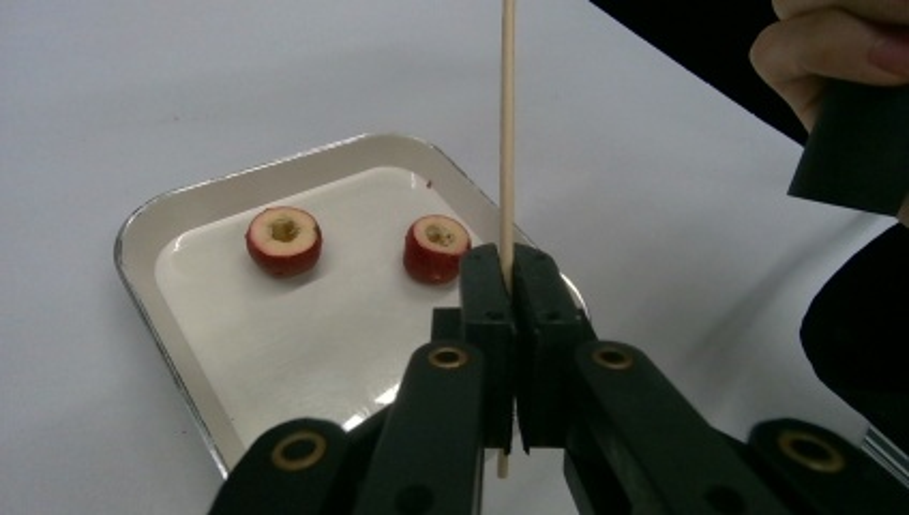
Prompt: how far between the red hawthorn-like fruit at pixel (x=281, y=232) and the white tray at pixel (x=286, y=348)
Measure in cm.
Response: ~4.8 centimetres

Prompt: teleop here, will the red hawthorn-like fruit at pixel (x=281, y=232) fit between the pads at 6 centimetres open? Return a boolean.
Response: true

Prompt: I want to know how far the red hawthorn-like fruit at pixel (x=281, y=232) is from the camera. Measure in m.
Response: ~0.193 metres

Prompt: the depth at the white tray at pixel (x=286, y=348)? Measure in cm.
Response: ~17.6 centimetres

